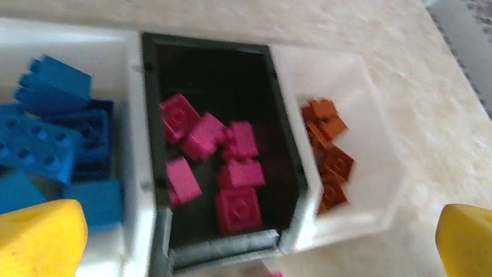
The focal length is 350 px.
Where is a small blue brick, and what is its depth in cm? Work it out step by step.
Location: (99, 197)
Opposite edges: (91, 181), (96, 231)
Span in pixels = √((96 - 91)² + (231 - 181)²) = 50 px
Actual span ≈ 3.4 cm
Depth = focal length · actual span / span in pixels = 350 · 3.4 / 50 = 23.8 cm
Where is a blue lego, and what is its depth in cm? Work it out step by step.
Location: (55, 88)
Opposite edges: (42, 115), (66, 65)
Span in pixels = √((66 - 42)² + (115 - 65)²) = 55 px
Actual span ≈ 4.1 cm
Depth = focal length · actual span / span in pixels = 350 · 4.1 / 55 = 26.1 cm
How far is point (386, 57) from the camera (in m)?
0.56
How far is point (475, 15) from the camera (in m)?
0.71
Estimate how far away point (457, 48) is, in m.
0.74
